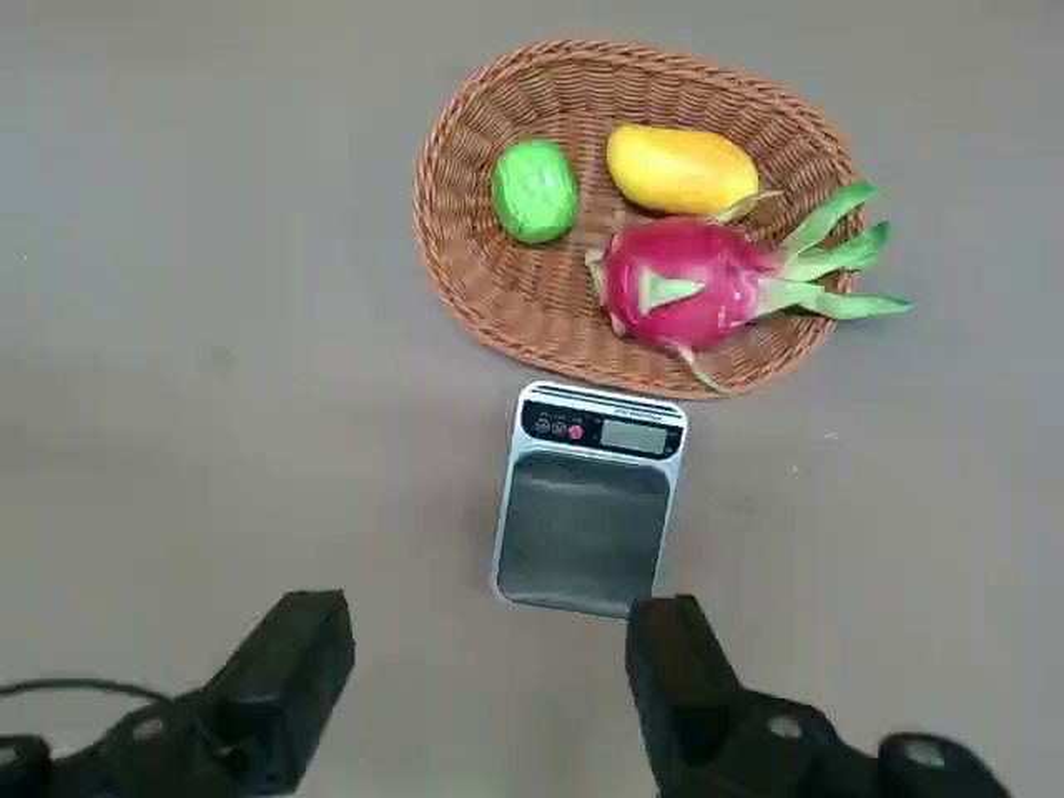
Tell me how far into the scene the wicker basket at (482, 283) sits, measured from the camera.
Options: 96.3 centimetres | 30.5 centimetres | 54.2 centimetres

54.2 centimetres

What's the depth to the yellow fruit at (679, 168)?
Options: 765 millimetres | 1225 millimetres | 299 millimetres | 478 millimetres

478 millimetres

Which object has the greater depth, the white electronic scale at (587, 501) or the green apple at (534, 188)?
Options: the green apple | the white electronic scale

the white electronic scale

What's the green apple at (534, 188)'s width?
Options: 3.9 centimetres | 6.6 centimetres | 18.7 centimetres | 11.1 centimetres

6.6 centimetres

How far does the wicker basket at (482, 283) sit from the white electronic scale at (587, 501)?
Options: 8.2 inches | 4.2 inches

8.2 inches

